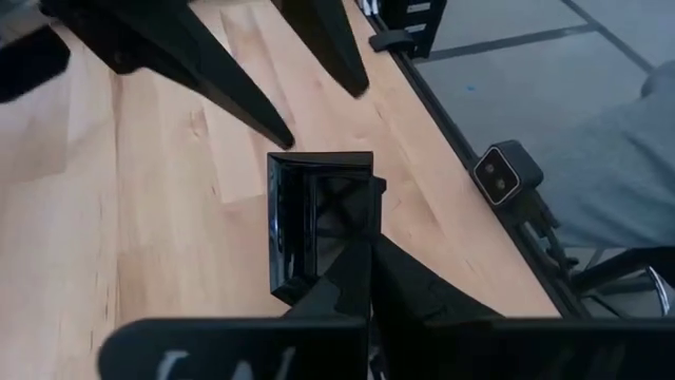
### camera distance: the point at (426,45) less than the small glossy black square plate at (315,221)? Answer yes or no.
no

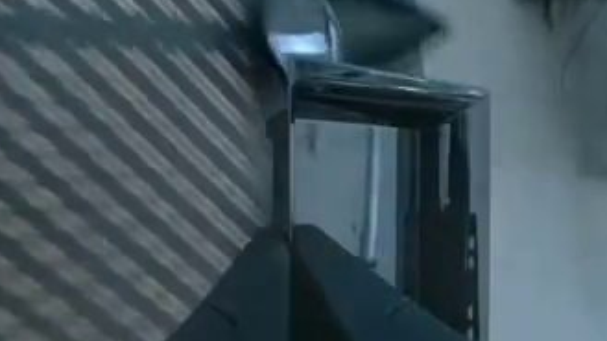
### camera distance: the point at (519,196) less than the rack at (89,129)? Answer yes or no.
no

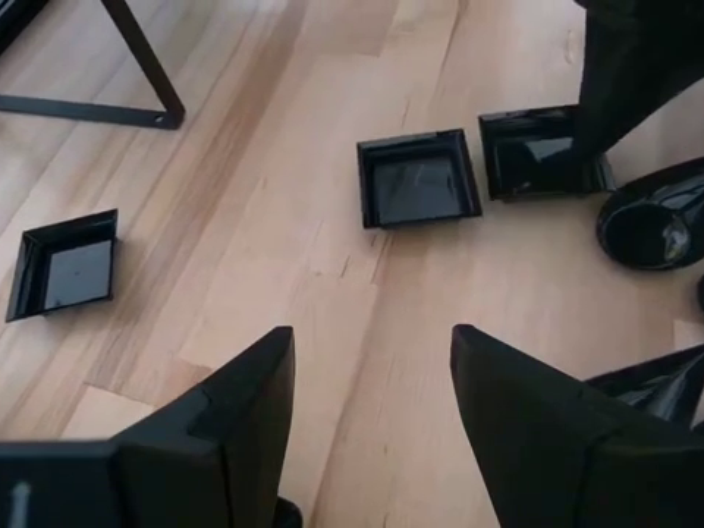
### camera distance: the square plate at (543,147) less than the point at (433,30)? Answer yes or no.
yes

